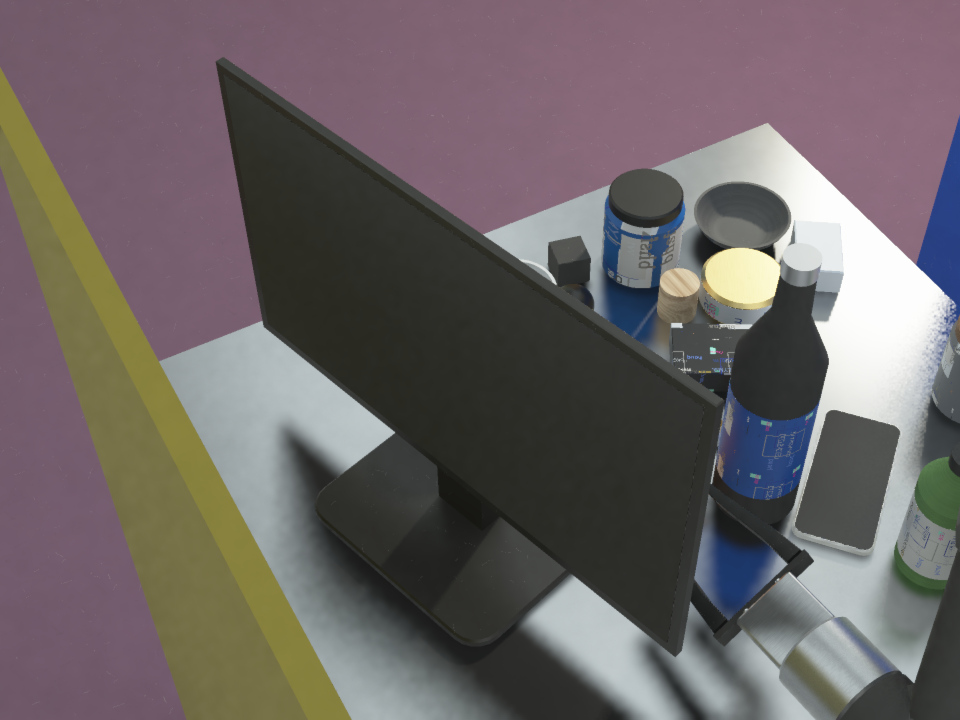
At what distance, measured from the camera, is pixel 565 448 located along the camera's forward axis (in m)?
1.118

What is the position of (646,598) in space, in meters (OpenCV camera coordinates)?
(0.128, 0.183, 1.158)

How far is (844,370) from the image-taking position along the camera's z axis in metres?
1.465

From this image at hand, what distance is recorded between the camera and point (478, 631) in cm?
126.9

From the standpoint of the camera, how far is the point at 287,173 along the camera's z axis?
1198 mm

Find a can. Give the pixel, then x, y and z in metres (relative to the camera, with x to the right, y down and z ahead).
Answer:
[738, 285], at (0.256, -0.074, 1.494)

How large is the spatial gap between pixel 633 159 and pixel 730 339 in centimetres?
131.6

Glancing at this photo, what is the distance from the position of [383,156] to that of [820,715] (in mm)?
1802

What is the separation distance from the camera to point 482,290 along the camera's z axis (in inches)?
42.38

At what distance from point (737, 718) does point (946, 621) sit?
0.742 feet

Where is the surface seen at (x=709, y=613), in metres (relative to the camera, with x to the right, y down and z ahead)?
(0.180, 0.199, 1.182)

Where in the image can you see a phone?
(847,482)

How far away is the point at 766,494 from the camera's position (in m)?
1.312

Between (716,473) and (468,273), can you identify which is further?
(716,473)

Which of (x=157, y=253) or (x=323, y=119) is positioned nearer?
(x=157, y=253)

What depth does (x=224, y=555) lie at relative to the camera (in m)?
0.854

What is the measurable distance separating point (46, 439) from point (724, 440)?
134.8cm

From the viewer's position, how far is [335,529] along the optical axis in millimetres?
1340
